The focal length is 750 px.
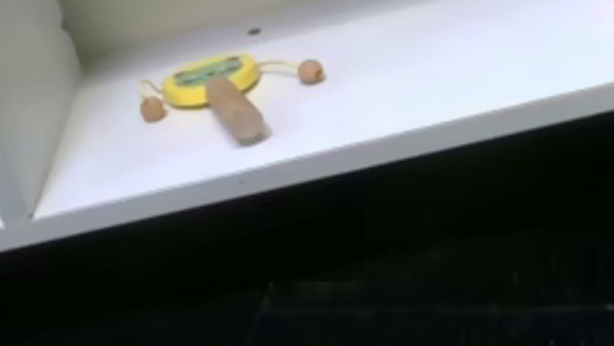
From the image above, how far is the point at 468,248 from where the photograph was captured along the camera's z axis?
0.382m

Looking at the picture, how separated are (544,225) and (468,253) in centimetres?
4.0

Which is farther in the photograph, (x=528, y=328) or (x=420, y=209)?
(x=420, y=209)

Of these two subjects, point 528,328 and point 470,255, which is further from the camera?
point 470,255

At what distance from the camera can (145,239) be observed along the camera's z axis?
1.432 feet

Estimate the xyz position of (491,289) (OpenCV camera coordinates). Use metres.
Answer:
(0.081, 0.052, 0.355)

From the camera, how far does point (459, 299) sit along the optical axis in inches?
13.94

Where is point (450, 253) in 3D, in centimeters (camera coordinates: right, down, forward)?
(6.8, 3.9, 38.1)

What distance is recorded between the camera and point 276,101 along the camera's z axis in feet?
1.193

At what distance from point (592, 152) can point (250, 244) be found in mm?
190

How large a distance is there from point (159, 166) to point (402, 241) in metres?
0.136

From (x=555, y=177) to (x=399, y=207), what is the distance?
0.082 meters

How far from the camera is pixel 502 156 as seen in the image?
1.452ft

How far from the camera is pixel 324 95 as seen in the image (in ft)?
1.182

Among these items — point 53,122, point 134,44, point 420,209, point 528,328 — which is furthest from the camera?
point 134,44

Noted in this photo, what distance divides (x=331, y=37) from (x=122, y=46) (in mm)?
147

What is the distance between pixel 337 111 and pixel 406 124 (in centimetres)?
3.7

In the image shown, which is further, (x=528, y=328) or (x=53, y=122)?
(x=53, y=122)

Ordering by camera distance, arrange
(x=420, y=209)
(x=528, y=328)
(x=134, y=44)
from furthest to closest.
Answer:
(x=134, y=44)
(x=420, y=209)
(x=528, y=328)

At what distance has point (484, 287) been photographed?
0.357 meters

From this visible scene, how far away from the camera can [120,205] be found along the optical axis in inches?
12.21

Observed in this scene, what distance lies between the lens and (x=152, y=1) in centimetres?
47.6

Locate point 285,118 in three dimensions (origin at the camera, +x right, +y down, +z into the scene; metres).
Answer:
(-0.011, -0.025, 0.346)
